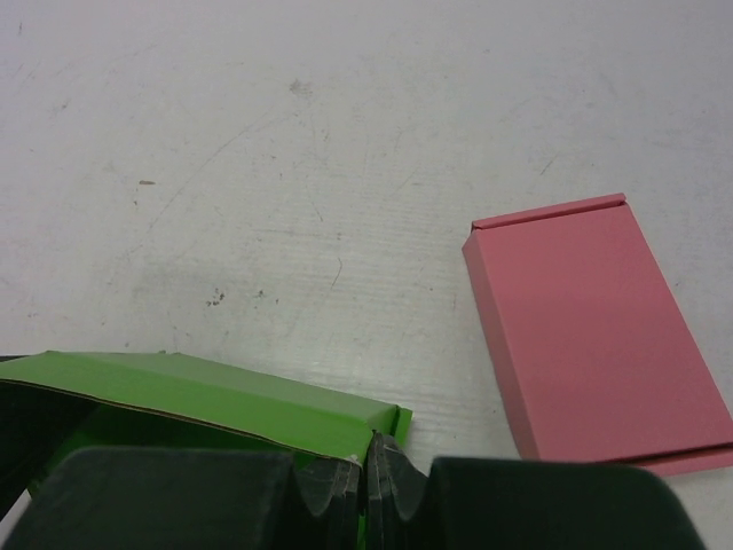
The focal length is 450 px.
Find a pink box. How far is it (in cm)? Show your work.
Pixel: (604, 377)
Opposite edges: (496, 372), (684, 321)
Apparent size = √((684 − 496)² + (372 − 321)²) = 195 px
Real size ≈ 8.4 cm
Depth = focal length × real size / apparent size = 450 × 8.4 / 195 = 19.4 cm
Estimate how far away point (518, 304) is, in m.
0.210
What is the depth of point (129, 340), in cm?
25.7
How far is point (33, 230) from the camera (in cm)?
30.5
